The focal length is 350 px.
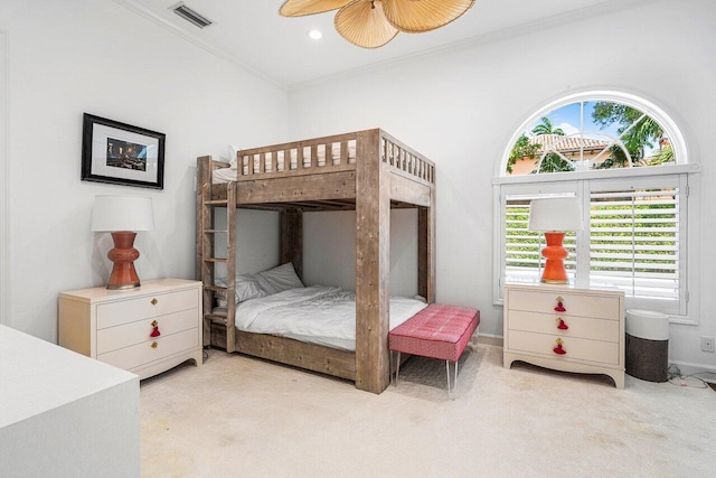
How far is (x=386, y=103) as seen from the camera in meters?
4.00

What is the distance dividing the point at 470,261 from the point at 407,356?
1.19 m

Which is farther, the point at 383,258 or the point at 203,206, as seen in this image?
the point at 203,206

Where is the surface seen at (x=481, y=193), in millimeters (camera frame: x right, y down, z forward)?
(1237, -459, 3504)

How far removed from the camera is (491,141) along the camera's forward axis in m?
3.46

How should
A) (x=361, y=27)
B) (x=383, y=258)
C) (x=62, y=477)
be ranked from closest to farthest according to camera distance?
(x=62, y=477) → (x=361, y=27) → (x=383, y=258)

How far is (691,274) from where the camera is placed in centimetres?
276

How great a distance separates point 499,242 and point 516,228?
7.8 inches

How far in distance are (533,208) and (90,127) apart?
3.54 m

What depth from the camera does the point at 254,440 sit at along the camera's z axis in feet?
6.26

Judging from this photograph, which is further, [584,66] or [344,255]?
[344,255]

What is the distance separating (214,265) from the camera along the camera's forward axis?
3449mm

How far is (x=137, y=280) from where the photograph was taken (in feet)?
8.80

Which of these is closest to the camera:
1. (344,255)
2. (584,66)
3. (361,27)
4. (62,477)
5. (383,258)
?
(62,477)

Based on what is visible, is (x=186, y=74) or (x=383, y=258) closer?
(x=383, y=258)

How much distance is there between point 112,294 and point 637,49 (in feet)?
14.8

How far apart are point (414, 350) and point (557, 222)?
151cm

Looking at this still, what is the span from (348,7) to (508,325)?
260 centimetres

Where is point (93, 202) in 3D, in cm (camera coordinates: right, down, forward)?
(-205, -29, 271)

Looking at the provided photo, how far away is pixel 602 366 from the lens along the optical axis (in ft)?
8.54

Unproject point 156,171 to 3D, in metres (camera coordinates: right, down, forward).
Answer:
(-1.80, -0.60, 3.12)

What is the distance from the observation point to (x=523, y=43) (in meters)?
3.34

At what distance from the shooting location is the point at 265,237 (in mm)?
4309
